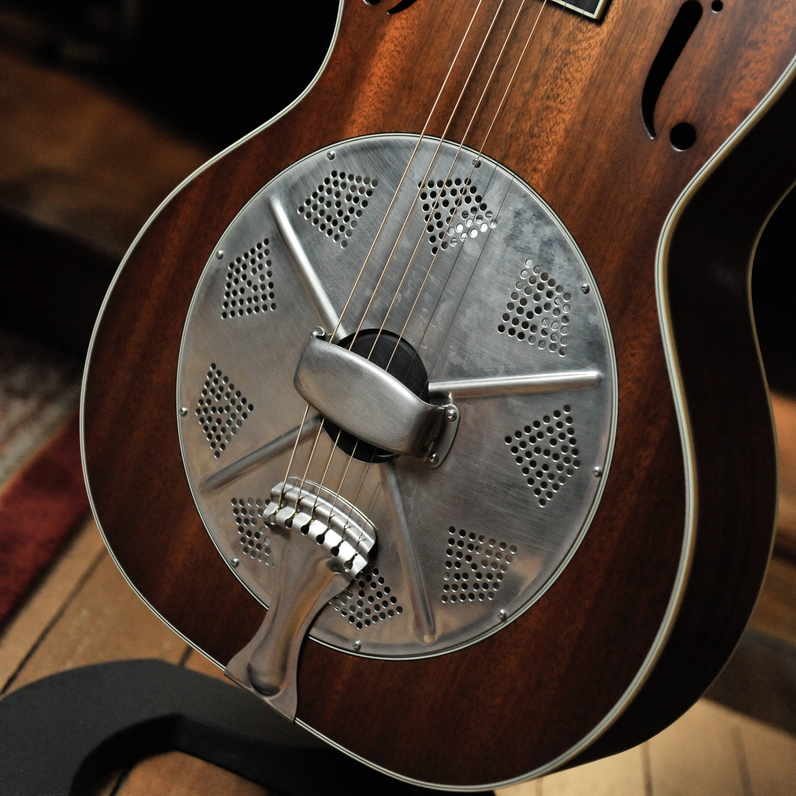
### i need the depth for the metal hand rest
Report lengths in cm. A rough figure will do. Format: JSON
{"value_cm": 65}

